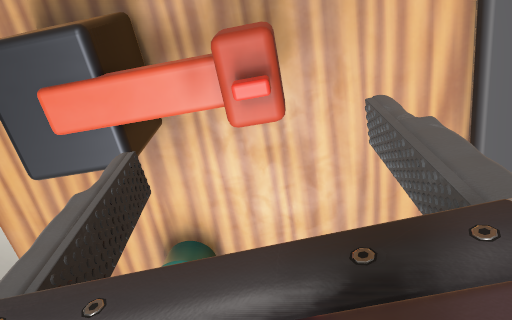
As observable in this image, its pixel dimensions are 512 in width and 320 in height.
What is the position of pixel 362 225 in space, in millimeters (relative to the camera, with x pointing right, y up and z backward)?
(130, -80, -469)

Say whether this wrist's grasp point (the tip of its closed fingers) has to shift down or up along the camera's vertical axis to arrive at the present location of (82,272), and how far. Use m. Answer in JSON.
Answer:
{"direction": "down", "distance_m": 0.042}

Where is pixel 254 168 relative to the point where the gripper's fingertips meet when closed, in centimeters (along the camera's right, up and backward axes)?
(0.0, -1.6, -25.5)

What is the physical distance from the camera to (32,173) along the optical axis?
0.333m

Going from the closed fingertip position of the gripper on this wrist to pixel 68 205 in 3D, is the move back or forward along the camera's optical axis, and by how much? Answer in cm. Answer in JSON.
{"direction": "back", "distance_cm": 4.2}

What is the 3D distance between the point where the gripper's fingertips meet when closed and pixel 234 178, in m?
0.264

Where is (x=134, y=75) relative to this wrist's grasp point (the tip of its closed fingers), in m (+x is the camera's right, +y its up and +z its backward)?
(-0.089, 0.057, -0.100)

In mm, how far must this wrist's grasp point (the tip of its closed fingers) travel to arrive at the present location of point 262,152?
246

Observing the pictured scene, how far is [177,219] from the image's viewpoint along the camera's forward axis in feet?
1.563

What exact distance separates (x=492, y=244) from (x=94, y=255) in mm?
118

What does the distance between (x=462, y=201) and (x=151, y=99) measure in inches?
9.63

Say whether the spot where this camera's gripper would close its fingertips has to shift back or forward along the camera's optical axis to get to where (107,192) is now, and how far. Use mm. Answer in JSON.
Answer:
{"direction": "back", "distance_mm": 36}

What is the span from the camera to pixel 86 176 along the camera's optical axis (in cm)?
45.5

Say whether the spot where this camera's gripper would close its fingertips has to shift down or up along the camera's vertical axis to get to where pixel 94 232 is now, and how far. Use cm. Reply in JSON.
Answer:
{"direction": "down", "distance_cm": 3.1}

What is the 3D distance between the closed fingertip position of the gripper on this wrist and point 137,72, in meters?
0.146

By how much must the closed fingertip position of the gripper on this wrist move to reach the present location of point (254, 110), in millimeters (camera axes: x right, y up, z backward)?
(0, 30, -95)

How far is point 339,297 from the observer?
0.060 metres

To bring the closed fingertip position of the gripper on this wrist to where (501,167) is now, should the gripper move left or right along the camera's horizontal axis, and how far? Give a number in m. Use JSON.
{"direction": "right", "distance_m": 0.066}

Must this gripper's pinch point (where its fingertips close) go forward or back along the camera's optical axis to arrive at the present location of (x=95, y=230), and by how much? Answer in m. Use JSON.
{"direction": "back", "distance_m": 0.051}
